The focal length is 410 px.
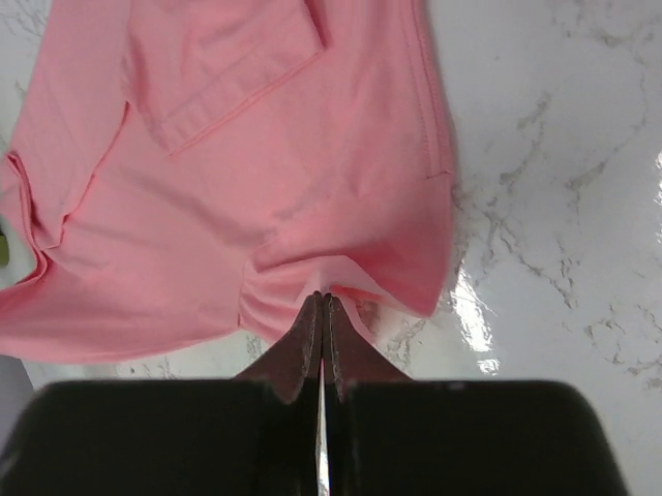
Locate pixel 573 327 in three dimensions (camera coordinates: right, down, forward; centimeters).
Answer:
(11.2, 3.6, 18.3)

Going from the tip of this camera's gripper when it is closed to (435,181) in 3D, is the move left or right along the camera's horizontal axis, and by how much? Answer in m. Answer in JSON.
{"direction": "right", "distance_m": 0.054}

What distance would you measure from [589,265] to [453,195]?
0.066 meters

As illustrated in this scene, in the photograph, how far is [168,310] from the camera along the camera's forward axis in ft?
1.238

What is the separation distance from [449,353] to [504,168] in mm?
104

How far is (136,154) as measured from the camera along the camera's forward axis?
0.340 m

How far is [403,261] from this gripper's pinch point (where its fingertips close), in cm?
8.3

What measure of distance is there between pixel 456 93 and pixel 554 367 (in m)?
0.138

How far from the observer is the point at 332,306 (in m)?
0.132

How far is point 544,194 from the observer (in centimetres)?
17.5

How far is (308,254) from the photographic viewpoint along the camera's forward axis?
0.838 feet

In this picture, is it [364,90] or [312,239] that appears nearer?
[364,90]

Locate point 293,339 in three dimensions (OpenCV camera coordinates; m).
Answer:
(-0.009, 0.023, 0.101)

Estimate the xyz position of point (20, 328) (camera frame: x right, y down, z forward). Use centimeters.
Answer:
(-36.1, 9.3, 46.8)

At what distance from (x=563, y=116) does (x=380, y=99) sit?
0.275 feet

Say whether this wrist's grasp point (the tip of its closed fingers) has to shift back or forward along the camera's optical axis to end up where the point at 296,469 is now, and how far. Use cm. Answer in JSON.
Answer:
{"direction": "back", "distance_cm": 9.1}

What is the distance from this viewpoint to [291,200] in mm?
257

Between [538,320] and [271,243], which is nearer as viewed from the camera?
[538,320]

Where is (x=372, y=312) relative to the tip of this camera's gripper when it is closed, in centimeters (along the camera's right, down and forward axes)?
(2.8, 1.8, 9.5)

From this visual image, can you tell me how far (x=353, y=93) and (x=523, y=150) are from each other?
0.090 metres

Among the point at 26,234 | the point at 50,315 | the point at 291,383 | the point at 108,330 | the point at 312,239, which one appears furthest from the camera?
the point at 26,234

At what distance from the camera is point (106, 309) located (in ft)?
1.425

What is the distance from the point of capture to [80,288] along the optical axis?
1.515ft

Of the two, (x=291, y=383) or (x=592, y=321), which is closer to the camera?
(x=291, y=383)

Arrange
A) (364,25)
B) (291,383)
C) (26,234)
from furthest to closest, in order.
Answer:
1. (26,234)
2. (364,25)
3. (291,383)

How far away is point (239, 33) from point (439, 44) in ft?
0.416

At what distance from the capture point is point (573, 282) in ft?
0.584
